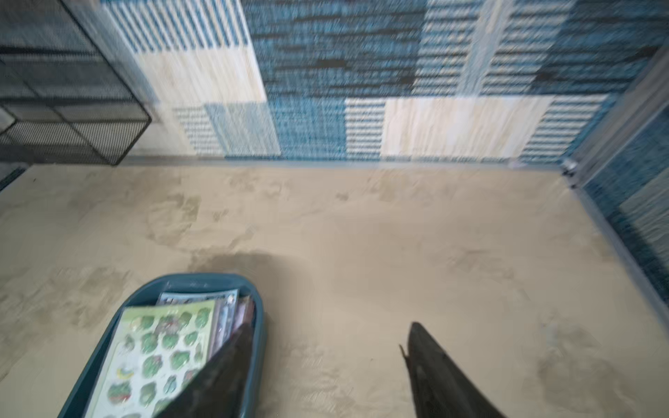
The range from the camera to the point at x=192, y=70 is 40.5 cm.
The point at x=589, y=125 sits 38.4 cm from the camera.
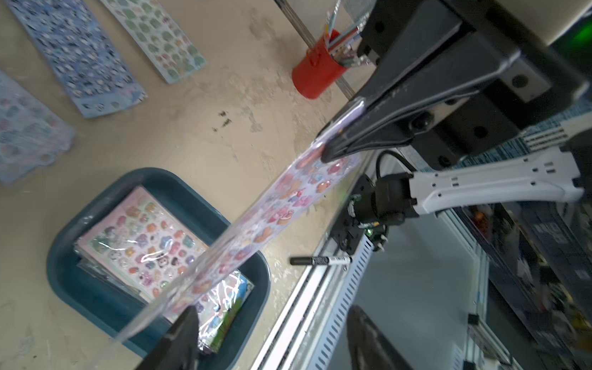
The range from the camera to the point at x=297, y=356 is 40.5 cm.
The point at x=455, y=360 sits 64.8 cm from the camera.
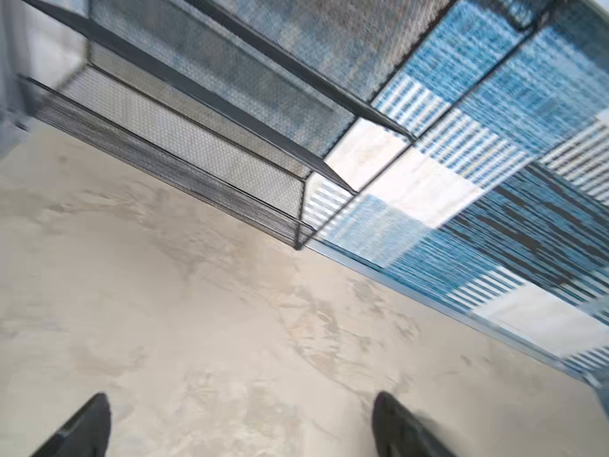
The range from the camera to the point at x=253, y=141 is 40.1 cm.
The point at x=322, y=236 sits 53.7 cm from the camera.
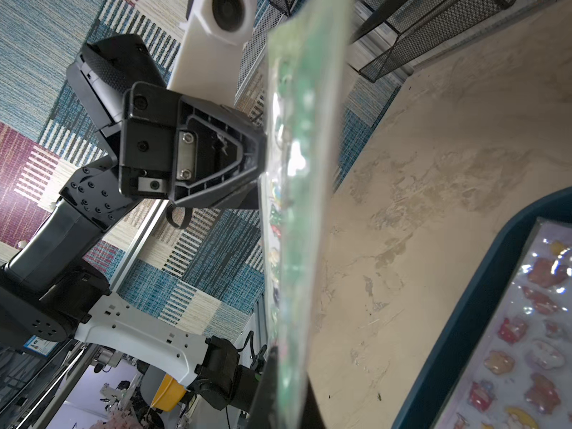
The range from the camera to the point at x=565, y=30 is 30.3 cm.
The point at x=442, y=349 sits 19.4 cm from the camera.
